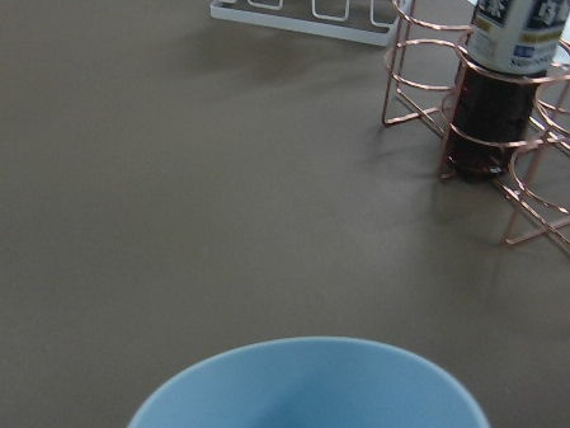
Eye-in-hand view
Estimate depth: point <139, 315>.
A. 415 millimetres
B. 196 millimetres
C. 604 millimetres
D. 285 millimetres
A. 415 millimetres
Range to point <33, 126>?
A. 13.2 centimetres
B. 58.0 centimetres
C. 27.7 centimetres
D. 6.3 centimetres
B. 58.0 centimetres
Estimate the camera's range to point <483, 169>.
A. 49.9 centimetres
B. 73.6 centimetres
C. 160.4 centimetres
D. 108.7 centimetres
A. 49.9 centimetres
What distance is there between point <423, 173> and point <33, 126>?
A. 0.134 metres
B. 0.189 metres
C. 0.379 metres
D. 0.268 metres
C. 0.379 metres
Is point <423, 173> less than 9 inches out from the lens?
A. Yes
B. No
B. No
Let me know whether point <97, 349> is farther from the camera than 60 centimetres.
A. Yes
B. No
B. No
